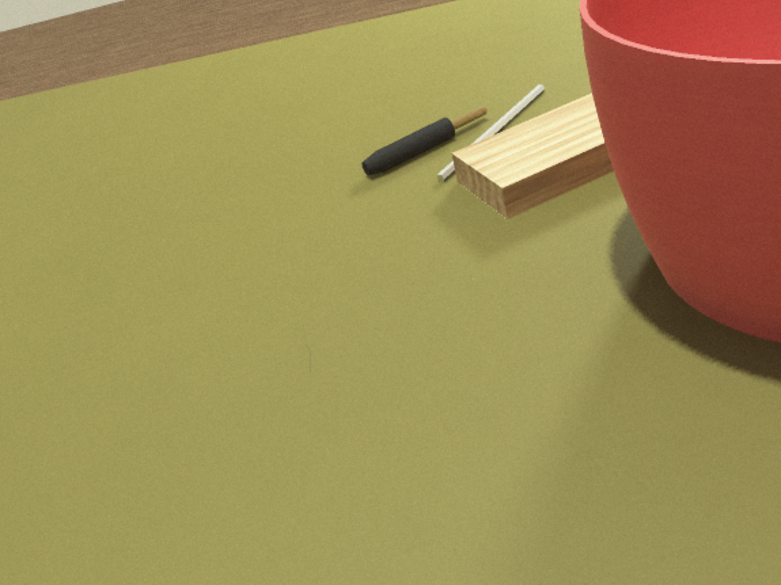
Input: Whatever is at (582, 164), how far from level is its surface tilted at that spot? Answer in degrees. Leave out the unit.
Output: 90
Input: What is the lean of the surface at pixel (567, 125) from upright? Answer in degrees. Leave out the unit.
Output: 90
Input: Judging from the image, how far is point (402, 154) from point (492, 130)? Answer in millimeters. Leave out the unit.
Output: 36
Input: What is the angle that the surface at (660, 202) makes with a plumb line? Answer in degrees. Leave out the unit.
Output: 12
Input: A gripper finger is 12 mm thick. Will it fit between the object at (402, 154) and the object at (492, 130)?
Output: no
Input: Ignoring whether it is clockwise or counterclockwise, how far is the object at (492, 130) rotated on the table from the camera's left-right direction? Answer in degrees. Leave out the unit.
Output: 52
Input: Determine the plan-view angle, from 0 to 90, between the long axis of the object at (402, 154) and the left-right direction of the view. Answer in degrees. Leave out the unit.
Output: 31
